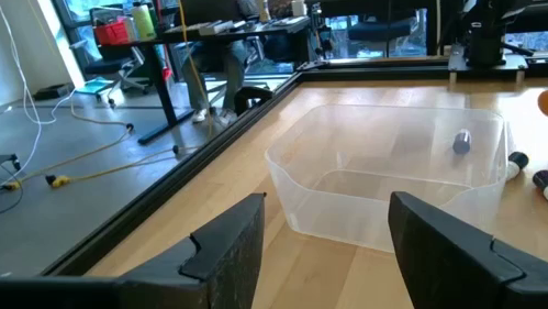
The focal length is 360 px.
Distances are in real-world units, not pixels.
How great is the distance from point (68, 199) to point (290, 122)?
81.83 inches

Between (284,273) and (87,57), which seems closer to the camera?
(284,273)

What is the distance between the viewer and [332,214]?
0.312 metres

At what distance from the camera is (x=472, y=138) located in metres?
0.358

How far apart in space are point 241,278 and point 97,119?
3887 mm

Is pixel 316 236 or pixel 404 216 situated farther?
pixel 316 236

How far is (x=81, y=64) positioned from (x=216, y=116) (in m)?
2.373

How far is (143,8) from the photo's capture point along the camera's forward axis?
7.382 ft

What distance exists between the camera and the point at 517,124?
1.517 feet

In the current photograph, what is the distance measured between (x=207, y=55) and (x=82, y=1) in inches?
87.94

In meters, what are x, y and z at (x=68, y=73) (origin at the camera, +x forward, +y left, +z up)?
(4.219, 2.399, 0.952)

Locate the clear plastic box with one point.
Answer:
[395,174]

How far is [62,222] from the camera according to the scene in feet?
6.465

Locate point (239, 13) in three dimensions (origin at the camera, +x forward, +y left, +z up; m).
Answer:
(2.293, 0.218, 0.909)

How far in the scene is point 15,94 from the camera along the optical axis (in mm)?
4084

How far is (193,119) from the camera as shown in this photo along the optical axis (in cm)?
300.6

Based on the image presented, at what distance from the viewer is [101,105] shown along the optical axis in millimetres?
3949

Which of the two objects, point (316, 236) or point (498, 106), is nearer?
point (316, 236)
